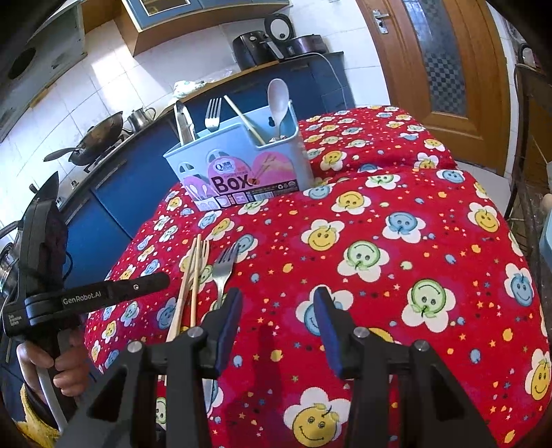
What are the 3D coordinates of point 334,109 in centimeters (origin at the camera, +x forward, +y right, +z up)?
(114.6, 37.5, 84.3)

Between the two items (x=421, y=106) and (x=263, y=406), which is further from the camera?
(x=421, y=106)

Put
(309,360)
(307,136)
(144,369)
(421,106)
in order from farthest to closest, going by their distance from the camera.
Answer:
(421,106) > (307,136) > (309,360) > (144,369)

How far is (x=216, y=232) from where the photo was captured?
264 mm

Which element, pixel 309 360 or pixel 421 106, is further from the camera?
pixel 421 106

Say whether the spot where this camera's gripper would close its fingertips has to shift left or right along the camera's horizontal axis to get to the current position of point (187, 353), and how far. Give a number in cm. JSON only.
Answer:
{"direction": "left", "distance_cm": 3.4}

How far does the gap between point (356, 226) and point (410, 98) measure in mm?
1385

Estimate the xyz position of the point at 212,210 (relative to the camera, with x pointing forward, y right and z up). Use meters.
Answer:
(0.320, -0.101, 0.045)

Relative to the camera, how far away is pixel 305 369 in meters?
0.113

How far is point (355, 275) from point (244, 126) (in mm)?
188

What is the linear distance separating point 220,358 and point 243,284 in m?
0.115

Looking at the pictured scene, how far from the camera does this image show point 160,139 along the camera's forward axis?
0.624 meters

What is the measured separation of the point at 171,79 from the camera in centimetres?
88.8

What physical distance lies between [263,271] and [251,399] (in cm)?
10.9

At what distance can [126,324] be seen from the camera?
0.210 meters

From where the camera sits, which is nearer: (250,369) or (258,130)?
(250,369)

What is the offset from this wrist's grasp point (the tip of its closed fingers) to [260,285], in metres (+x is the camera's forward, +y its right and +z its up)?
(0.047, -0.015, -0.003)

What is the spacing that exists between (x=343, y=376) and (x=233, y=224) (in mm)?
224

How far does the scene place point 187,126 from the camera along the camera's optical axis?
278 millimetres

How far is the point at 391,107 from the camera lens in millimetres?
373

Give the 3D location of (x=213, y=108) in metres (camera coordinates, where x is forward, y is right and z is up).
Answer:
(0.260, -0.093, 0.194)

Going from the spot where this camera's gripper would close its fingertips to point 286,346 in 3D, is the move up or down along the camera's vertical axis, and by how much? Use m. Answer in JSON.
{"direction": "down", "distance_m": 0.035}

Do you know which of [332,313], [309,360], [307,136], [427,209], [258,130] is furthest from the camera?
[307,136]

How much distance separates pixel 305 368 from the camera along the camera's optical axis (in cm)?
11.3

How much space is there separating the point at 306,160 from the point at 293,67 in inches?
39.28

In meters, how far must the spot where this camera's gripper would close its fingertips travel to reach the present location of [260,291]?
0.045

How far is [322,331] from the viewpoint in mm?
96
